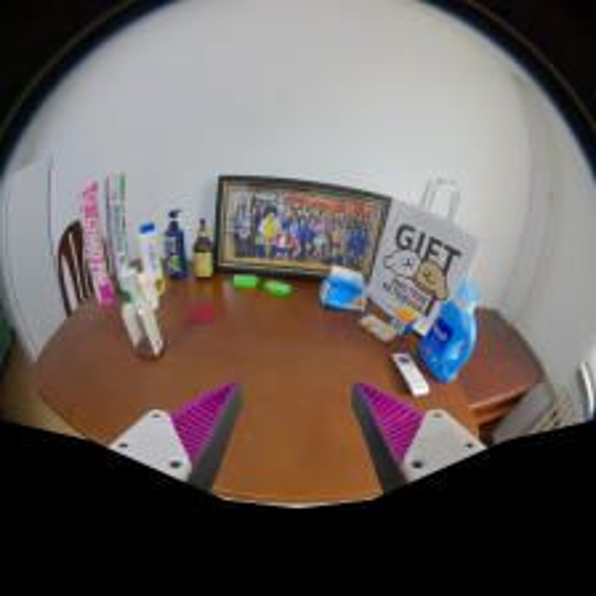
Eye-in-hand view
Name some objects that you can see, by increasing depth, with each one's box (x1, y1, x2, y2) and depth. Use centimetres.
1. clear glass bottle: [120, 269, 162, 359]; 38.7 cm
2. blue detergent bottle: [420, 279, 479, 383]; 45.5 cm
3. white remote control: [391, 354, 428, 396]; 49.1 cm
4. white gift bag: [367, 181, 479, 335]; 57.7 cm
5. red round coaster: [189, 303, 218, 325]; 59.1 cm
6. dark blue pump bottle: [165, 210, 186, 279]; 64.6 cm
7. blue tissue pack: [319, 266, 367, 314]; 68.6 cm
8. brown glass bottle: [194, 218, 213, 279]; 69.1 cm
9. green small box: [263, 279, 293, 295]; 71.8 cm
10. green small box: [231, 274, 258, 287]; 72.9 cm
11. framed group photo: [216, 176, 391, 279]; 75.7 cm

